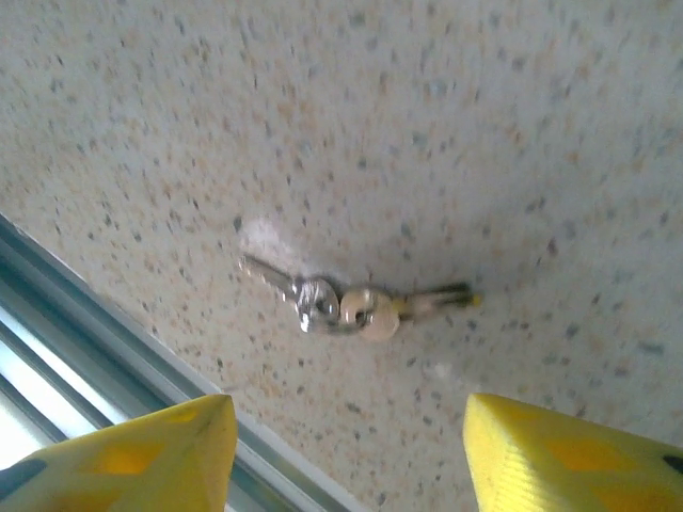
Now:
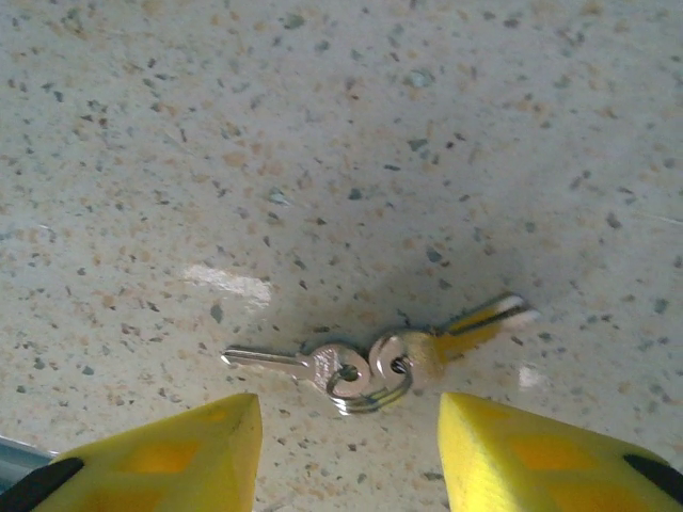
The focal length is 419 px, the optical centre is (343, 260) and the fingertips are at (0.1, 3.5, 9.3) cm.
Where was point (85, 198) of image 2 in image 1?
[176, 109]
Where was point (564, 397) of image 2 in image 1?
[473, 379]
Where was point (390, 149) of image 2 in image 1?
[397, 136]
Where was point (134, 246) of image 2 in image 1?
[197, 154]
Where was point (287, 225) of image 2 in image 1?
[307, 172]
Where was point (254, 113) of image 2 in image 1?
[309, 80]
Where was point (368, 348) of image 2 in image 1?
[343, 293]
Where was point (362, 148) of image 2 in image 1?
[377, 129]
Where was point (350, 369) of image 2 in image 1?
[325, 305]
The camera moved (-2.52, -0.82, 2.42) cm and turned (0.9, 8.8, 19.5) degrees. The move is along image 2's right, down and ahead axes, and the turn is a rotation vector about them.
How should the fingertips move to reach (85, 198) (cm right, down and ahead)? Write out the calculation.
Match in image 1: (176, 109)
Lens distortion: small
With the camera's turn undone = (176, 109) rotated by (-0.9, -8.8, -19.5) degrees = (53, 184)
Parallax in x = 53 - 85 = -32 px
Pixels from centre = 53 - 343 = -290 px
Depth = (focal length * move right - pixels from centre * move ahead) / parallax = (419 * (-2.52) - (-290) * 2.42) / (-32) = (-1055.88 - (-701.8)) / (-32) = -354.08 / (-32) = 11.1 cm
Right of the camera = (x - centre x) * depth / focal length = (85 - 343) * 11.1 / 419 = -6.8 cm
Down from the camera = (y - centre y) * depth / focal length = (198 - 260) * 11.1 / 419 = -1.6 cm
From the fingertips = (right, down, depth) - fingertips = (-6.8, -1.6, 11.1) - (0.1, 3.5, 9.3) = (-6.9, -5.1, 1.8) cm
Between the fingers? no
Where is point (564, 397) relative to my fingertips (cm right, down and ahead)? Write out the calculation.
Match in image 1: (473, 379)
Lens distortion: small
With the camera's turn undone = (473, 379) rotated by (-0.9, -8.8, -19.5) degrees = (438, 343)
Parallax in x = 438 - 564 = -126 px
Pixels from centre = 438 - 343 = 95 px
Depth = (focal length * move right - pixels from centre * move ahead) / parallax = (419 * (-2.52) - 95 * 2.42) / (-126) = (-1055.88 - 229.9) / (-126) = -1285.78 / (-126) = 10.2 cm
Right of the camera = (x - centre x) * depth / focal length = (564 - 343) * 10.2 / 419 = 5.4 cm
Down from the camera = (y - centre y) * depth / focal length = (397 - 260) * 10.2 / 419 = 3.3 cm
From the fingertips = (right, down, depth) - fingertips = (5.4, 3.3, 10.2) - (0.1, 3.5, 9.3) = (5.3, -0.2, 0.9) cm
Between the fingers? no
